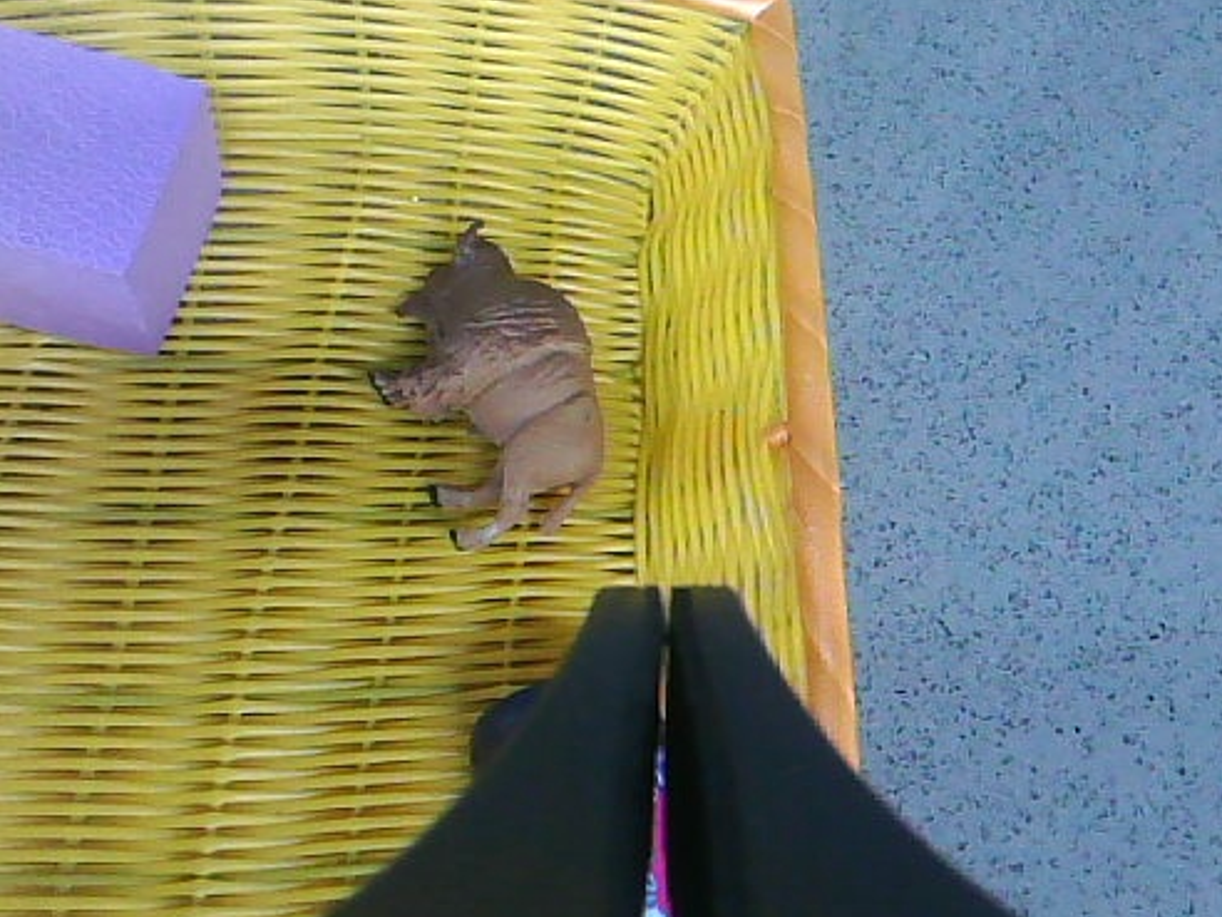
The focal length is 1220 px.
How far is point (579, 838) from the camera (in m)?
0.071
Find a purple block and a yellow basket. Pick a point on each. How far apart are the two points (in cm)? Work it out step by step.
Purple block: pixel (53, 195), depth ≈ 30.9 cm
Yellow basket: pixel (194, 649), depth ≈ 32.7 cm
Gap across the image ≈ 12.1 cm
Depth gap = 32.7 - 30.9 = 1.8 cm
Distance = √(gap across the image² + depth gap²) = √(12.1² + 1.8²) = 12.2 cm
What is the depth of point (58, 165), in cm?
31.2
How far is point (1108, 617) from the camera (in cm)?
38.0
